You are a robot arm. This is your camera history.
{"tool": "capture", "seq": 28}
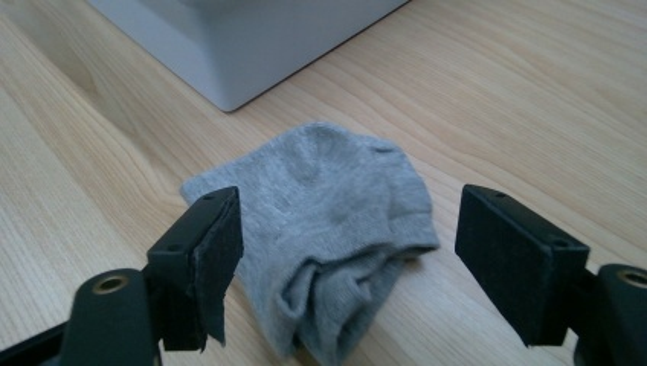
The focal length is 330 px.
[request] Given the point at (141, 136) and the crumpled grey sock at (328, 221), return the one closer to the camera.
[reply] The crumpled grey sock at (328, 221).
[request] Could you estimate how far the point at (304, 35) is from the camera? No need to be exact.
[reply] 20 centimetres.
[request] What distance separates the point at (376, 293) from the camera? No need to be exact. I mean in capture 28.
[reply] 14 centimetres.
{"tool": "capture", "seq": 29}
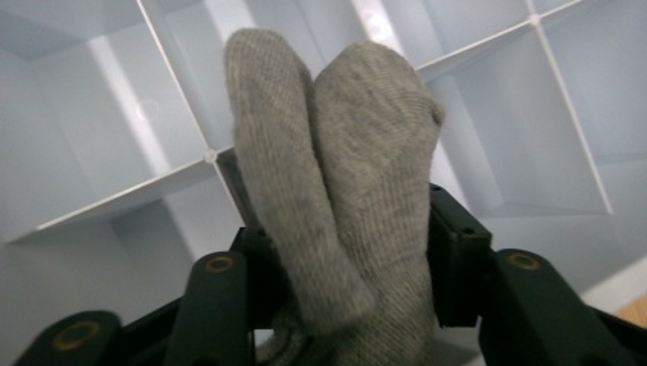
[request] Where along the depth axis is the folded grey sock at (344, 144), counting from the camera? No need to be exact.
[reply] 7 centimetres.
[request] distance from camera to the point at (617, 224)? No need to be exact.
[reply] 11 centimetres.
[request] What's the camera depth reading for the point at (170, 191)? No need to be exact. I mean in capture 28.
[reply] 17 centimetres.
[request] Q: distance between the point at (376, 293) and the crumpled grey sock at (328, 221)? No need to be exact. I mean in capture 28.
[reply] 4 centimetres.
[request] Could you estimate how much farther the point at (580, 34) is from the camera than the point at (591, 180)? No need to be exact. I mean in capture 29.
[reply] 4 centimetres.
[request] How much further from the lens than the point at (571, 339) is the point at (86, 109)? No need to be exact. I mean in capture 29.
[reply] 9 centimetres.
